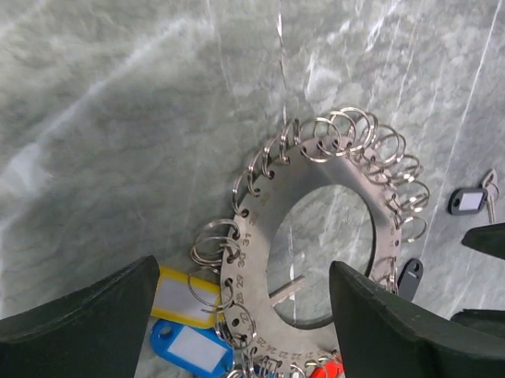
Query: From the camera's view, which side of the red tag seen at (x=323, y=376), left or right, is farther from the gripper?
Result: right
Query: From the camera's view, would pushing the red tag seen at (x=323, y=376) on its right side make it slide toward the yellow-edged tag seen at (x=183, y=297)?
Result: yes
